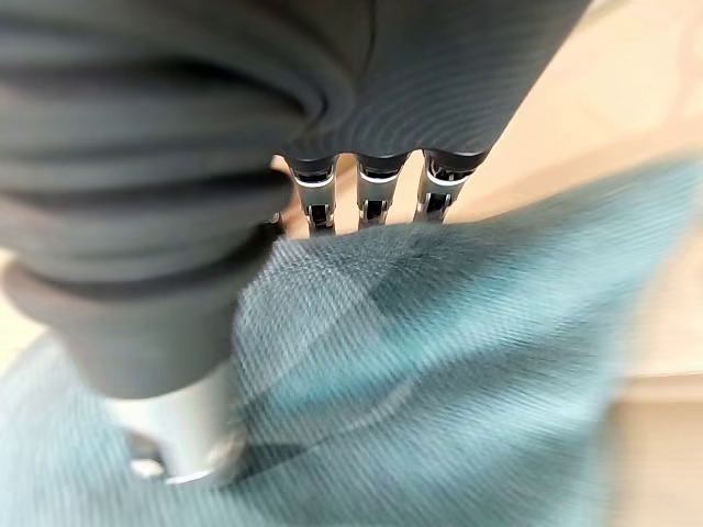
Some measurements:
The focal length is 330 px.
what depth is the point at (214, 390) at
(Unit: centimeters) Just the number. 6.7
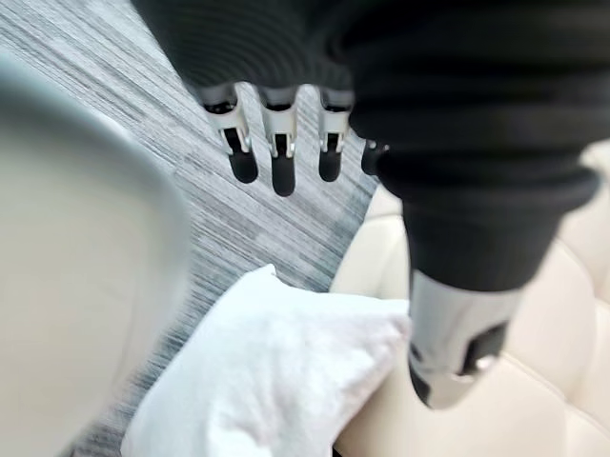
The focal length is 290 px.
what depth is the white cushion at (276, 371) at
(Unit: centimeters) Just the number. 30.6
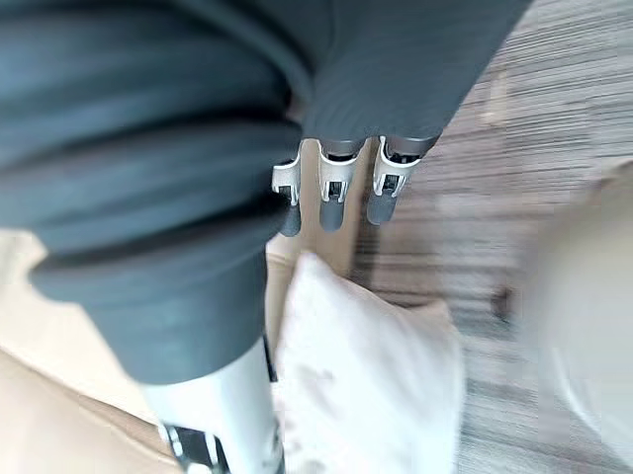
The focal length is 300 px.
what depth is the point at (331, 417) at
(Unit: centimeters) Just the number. 31.8
